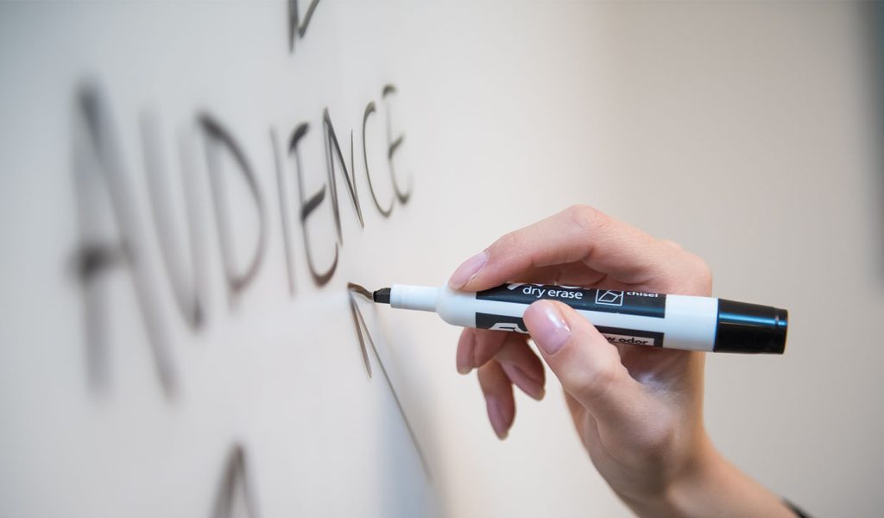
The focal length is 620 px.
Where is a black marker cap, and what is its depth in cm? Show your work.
Pixel: (750, 328)
Edge pixels: (718, 325), (786, 331)
Apparent span = √((786 - 718)² + (331 - 325)²) = 68 px
Physical span ≈ 1.9 cm
Distance = focal length · physical span / apparent span = 620 · 1.9 / 68 = 17.3 cm
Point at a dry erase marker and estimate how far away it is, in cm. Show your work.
Pixel: (611, 316)
Edge pixels: (374, 294), (784, 330)
Apparent span = √((784 - 374)² + (330 - 294)²) = 412 px
Physical span ≈ 11.6 cm
Distance = focal length · physical span / apparent span = 620 · 11.6 / 412 = 17.5 cm
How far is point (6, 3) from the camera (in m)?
0.104
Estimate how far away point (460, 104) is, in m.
0.244
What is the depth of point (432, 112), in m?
0.226
